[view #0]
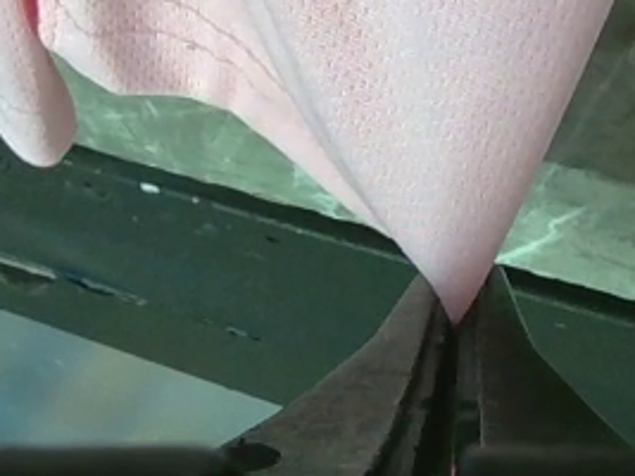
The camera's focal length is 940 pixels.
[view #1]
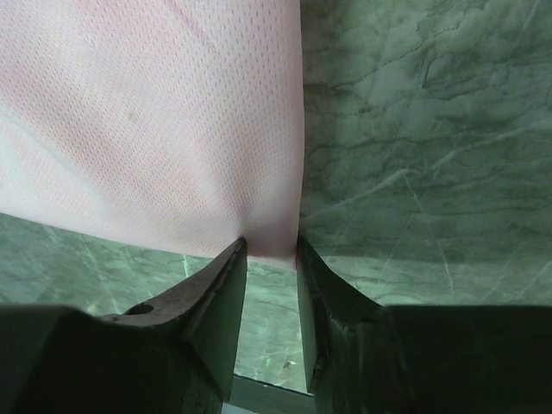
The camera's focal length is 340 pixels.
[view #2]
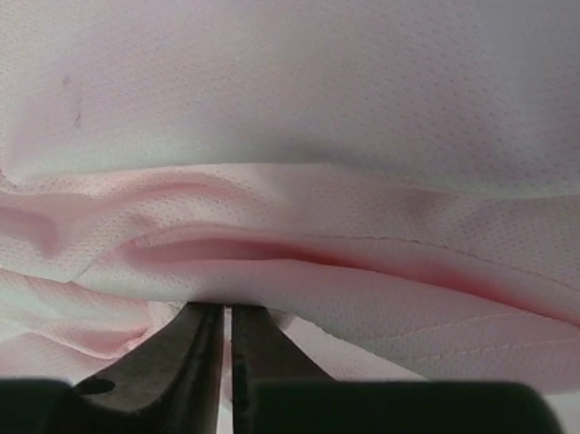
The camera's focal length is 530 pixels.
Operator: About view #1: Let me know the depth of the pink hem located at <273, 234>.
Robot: 14.1 cm
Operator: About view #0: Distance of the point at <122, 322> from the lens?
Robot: 32.2 cm
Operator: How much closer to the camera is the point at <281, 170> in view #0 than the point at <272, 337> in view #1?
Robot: 3.4 cm
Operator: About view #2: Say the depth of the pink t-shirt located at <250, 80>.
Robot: 9.4 cm
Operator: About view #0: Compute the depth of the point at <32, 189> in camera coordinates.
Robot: 27.2 cm
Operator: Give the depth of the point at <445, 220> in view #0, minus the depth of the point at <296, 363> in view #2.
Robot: 3.9 cm
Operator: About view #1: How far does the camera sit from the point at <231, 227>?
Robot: 14.0 cm
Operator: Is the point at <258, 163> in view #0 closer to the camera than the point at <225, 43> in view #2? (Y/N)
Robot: N
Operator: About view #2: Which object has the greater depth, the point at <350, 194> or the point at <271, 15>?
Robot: the point at <350, 194>
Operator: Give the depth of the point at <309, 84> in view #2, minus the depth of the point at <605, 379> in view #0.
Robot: -11.6 cm
